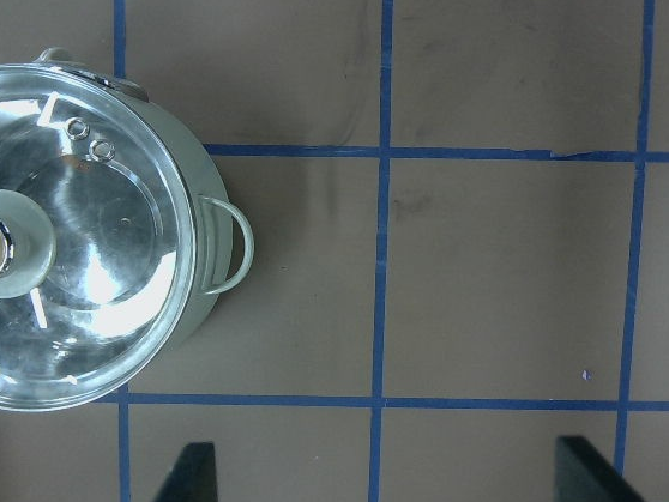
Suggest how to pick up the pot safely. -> Hold it by its side handles
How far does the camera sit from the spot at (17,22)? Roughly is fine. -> 501 mm
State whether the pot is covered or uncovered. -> Covered with a lid
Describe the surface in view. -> Brown surface with a blue tape grid
